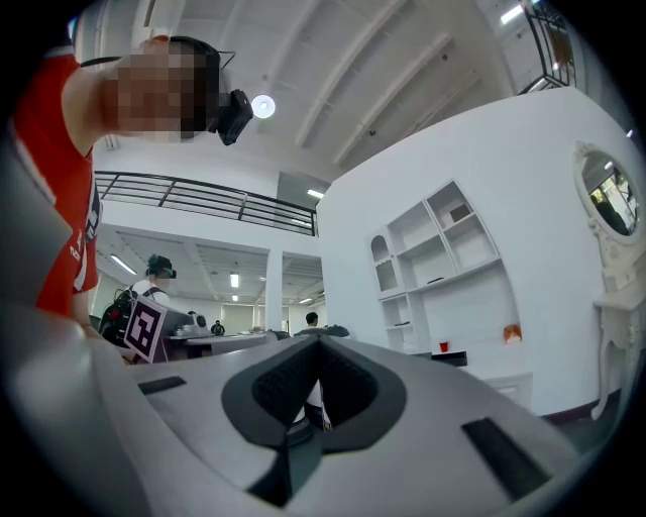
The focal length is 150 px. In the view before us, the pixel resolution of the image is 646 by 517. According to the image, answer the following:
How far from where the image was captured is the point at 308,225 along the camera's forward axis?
3.214 meters

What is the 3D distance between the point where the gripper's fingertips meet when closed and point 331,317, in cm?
226.4

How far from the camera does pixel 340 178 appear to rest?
8.544 ft

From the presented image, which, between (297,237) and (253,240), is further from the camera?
(297,237)

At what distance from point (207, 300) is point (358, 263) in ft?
20.096

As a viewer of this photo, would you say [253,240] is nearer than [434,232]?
No

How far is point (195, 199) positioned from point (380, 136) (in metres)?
5.171

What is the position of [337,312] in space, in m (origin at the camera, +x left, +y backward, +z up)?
(-0.178, -2.104, -0.789)

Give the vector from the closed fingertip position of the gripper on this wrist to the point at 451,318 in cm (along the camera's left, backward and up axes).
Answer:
(-96.1, -80.3, -40.8)

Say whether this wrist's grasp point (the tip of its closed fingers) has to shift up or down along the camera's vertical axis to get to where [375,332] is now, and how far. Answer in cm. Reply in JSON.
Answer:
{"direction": "down", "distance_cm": 75.0}

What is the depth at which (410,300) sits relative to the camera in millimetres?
1048

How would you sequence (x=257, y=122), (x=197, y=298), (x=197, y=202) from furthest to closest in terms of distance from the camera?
(x=197, y=298)
(x=257, y=122)
(x=197, y=202)

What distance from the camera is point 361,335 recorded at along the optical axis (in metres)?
1.640

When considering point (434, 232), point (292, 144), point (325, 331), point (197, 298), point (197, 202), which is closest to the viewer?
point (434, 232)

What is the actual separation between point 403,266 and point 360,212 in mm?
1081

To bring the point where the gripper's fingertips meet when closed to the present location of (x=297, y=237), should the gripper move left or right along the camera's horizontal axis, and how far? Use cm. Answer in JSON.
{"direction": "left", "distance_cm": 47.7}

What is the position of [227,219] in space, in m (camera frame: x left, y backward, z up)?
(1.494, -2.066, 0.581)

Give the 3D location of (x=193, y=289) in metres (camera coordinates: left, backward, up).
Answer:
(4.469, -4.164, -1.078)

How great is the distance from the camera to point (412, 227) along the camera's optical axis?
132.7 centimetres

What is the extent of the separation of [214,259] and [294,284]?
236.1 cm

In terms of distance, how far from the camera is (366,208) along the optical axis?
6.277 ft

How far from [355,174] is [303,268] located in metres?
2.224

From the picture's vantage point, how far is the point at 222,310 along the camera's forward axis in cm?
513.8

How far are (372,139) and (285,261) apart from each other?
4.503 metres

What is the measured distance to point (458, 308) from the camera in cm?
88.2

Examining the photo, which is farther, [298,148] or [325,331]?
[298,148]

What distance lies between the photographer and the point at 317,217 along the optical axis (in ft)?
10.309
